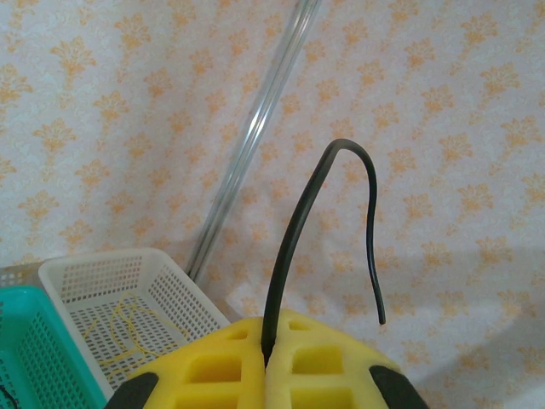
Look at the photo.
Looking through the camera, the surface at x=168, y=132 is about 65.4 centimetres away.
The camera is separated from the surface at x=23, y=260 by 57.2 centimetres.
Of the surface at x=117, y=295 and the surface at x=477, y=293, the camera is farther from the surface at x=117, y=295.
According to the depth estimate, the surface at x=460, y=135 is 58.9 centimetres from the camera.
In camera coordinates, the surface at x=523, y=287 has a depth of 54.9 centimetres.
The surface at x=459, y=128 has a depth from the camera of 58.9 centimetres.
